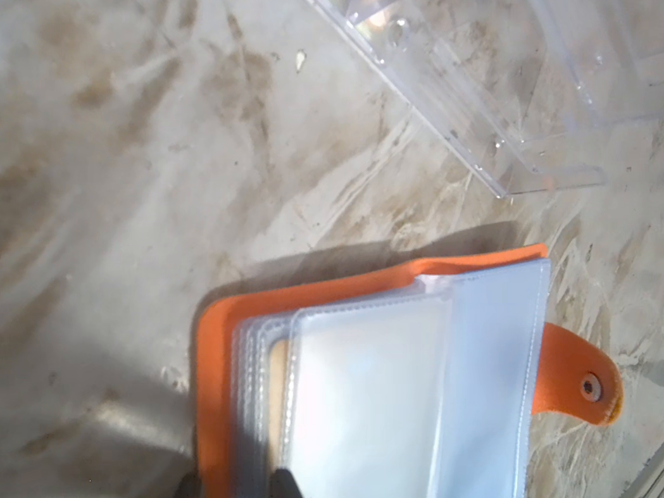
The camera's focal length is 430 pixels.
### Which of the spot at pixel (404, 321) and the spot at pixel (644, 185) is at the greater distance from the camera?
The spot at pixel (644, 185)

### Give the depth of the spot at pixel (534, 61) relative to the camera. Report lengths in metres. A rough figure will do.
0.18m

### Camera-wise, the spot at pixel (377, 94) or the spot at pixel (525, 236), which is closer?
The spot at pixel (377, 94)

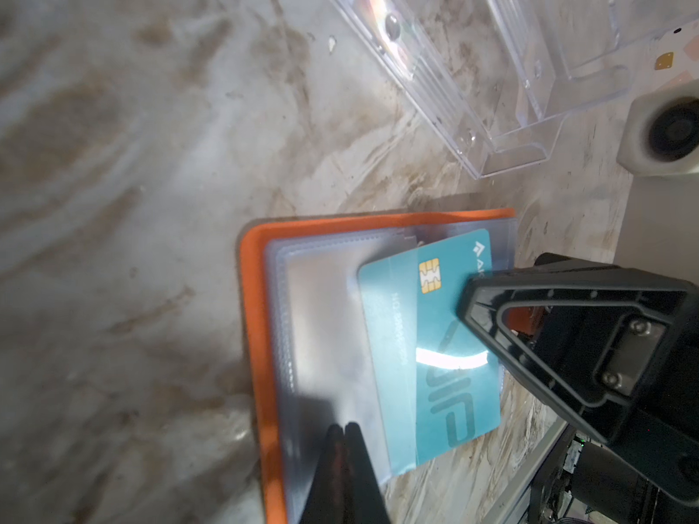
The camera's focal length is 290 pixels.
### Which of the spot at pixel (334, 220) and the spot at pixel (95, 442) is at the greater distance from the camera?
The spot at pixel (334, 220)

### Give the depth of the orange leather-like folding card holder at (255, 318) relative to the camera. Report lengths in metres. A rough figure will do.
0.08m

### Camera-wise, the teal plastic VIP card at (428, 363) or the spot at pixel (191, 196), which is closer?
The spot at pixel (191, 196)

